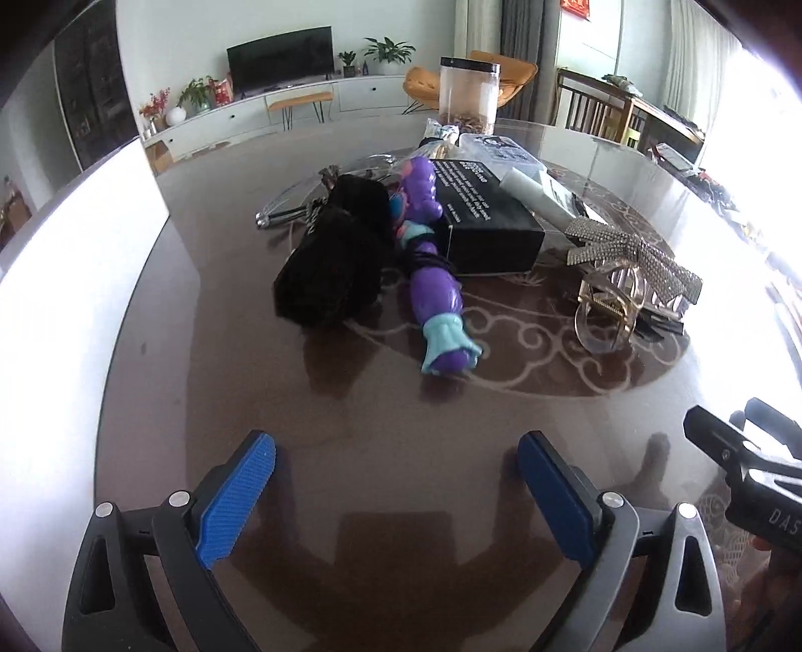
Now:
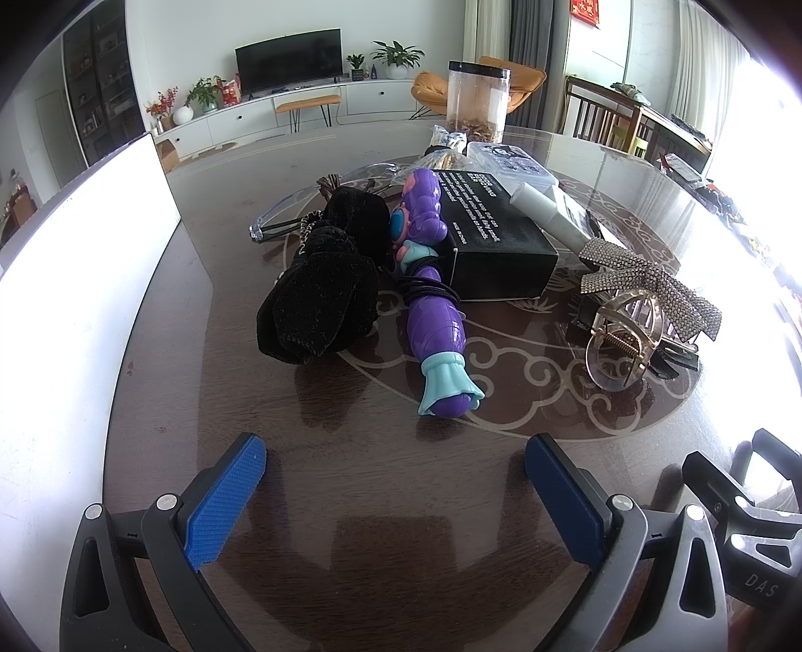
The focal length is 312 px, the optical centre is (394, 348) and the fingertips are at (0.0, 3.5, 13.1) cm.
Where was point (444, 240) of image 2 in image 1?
[440, 219]
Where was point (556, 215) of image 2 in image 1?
[542, 196]
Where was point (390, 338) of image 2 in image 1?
[392, 310]
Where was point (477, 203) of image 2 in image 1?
[469, 187]
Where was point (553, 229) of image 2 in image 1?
[539, 209]
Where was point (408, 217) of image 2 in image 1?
[406, 200]
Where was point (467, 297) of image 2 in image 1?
[463, 271]
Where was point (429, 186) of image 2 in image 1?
[425, 172]
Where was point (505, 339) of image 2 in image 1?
[499, 309]
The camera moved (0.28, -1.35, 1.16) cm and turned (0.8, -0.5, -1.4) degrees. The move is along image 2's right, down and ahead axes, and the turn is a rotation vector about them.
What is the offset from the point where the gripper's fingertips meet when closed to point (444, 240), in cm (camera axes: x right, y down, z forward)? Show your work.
Match in image 1: (440, 219)
Lens distortion: too large to triangulate
Depth ≈ 13.7 cm
Right of the camera ≈ 2.3 cm
Down from the camera ≈ -5.0 cm
Offset = (right, down, depth) - fingertips = (2.3, -5.0, 13.7) - (0.0, 3.5, 13.1) = (2.3, -8.5, 0.6) cm
Between the fingers? no
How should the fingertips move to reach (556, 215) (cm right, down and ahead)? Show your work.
Match in image 1: (542, 196)
Lens distortion: too large to triangulate
Depth ≈ 14.1 cm
Right of the camera ≈ 8.8 cm
Down from the camera ≈ -7.2 cm
Offset = (right, down, depth) - fingertips = (8.8, -7.2, 14.1) - (0.0, 3.5, 13.1) = (8.8, -10.7, 1.0) cm
Between the fingers? no
